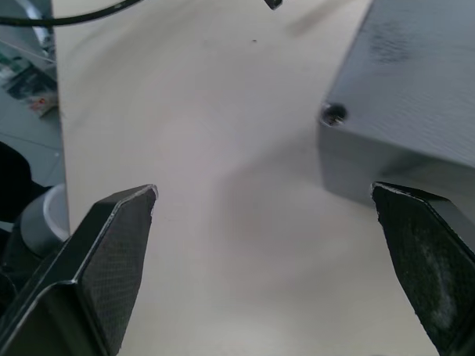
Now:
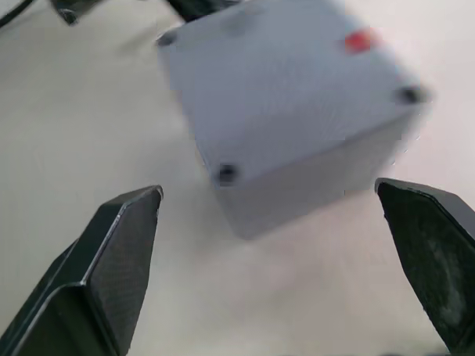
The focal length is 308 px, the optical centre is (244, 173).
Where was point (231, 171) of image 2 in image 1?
moved
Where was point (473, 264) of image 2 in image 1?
on the gripper
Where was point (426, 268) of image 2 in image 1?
on the gripper
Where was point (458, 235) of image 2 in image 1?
on the gripper
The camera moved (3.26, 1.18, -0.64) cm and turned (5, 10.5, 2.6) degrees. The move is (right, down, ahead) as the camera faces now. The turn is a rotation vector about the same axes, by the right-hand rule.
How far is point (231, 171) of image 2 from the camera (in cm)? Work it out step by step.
Match in image 1: it moved, so can't triangulate
Depth: about 9.7 cm
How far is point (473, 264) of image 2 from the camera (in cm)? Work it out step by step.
Match in image 1: it moves with the camera, so can't triangulate
Depth: about 6.1 cm
